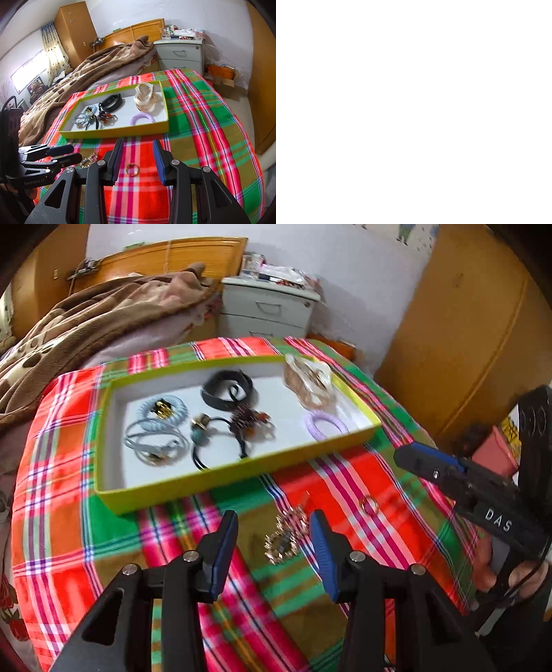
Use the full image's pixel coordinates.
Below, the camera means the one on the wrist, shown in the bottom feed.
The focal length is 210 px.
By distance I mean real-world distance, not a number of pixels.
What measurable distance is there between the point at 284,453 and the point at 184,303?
0.68 m

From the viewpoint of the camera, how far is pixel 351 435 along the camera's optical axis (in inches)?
7.78

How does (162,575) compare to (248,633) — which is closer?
(162,575)

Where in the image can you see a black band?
(226, 390)

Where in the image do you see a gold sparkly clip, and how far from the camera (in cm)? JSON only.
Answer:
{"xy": [287, 536], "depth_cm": 15.2}

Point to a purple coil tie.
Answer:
(324, 425)

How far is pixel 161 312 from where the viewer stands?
41.9 cm

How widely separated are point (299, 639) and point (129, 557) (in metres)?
0.13

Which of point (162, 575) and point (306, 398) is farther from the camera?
point (306, 398)

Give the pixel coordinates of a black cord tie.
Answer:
[207, 444]

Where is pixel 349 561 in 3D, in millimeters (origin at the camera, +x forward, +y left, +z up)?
(74, -30, -40)

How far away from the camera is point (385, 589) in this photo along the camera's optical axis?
0.203 ft

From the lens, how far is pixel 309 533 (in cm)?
15.7

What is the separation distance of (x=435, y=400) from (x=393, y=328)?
68.4 cm

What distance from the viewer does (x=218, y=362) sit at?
0.23 metres

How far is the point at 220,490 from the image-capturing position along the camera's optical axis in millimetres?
164

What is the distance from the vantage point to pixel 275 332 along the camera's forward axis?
78.6 centimetres

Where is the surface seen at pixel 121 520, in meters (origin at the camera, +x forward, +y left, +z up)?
(0.127, 0.115, -0.045)

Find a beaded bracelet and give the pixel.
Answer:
(250, 420)

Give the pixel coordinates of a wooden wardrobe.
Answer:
[466,345]

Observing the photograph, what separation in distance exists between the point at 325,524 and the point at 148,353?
0.35m

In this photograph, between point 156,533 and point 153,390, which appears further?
point 153,390

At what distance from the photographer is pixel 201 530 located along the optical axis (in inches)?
5.52
